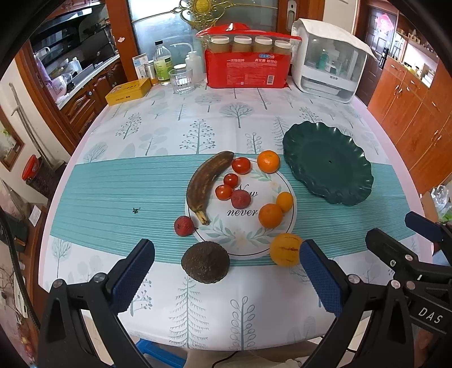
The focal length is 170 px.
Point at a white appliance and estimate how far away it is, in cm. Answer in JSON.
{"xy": [328, 59], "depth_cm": 38.8}
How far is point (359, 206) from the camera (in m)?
0.293
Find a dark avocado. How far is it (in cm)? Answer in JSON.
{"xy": [205, 261], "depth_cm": 20.3}
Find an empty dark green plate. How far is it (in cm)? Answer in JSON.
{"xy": [328, 161], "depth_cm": 34.4}
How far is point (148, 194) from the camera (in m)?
0.324
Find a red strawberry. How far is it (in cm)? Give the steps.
Location: (184, 226)
Opposite edges: (180, 216), (186, 236)
Size in the image = sqrt((186 - 180)**2 + (236 - 216)**2) = 21 px
Physical size ~ 3.3 cm
Depth = focal length * physical size / size in the image = 170 * 3.3 / 21 = 26.7 cm
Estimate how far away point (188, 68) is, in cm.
51.4
